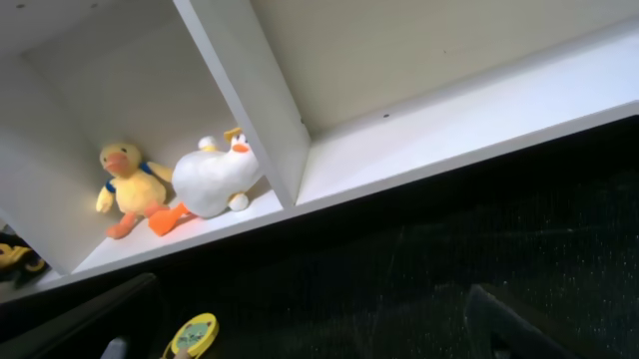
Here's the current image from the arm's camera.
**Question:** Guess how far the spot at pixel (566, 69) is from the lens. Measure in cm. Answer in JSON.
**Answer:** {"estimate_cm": 35.1}

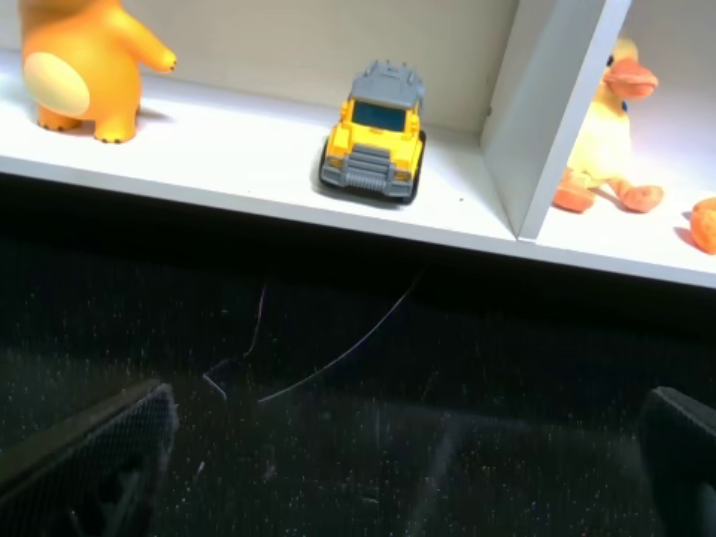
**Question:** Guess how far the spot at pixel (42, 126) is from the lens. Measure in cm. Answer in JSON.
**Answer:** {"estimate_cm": 33.0}

